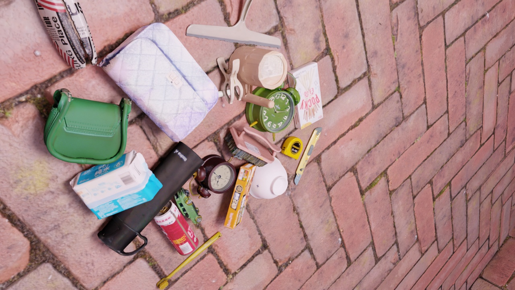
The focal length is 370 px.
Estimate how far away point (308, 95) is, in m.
0.943
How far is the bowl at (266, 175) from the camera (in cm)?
94.6
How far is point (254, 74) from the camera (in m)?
0.755
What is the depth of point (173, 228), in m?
0.786
